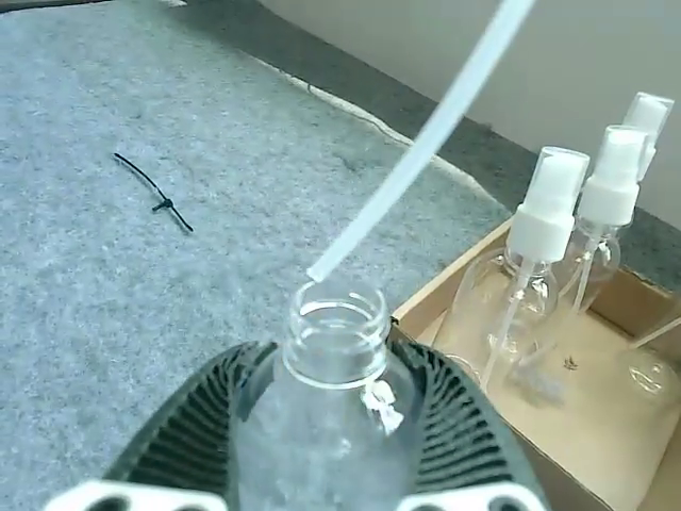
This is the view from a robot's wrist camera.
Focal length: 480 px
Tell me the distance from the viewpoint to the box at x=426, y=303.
approx. 27 cm

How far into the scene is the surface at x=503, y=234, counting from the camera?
approx. 32 cm

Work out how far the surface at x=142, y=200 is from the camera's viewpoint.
approx. 34 cm

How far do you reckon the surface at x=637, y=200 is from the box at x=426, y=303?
approx. 29 cm

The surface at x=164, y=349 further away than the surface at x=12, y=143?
no

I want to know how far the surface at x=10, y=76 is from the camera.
approx. 44 cm

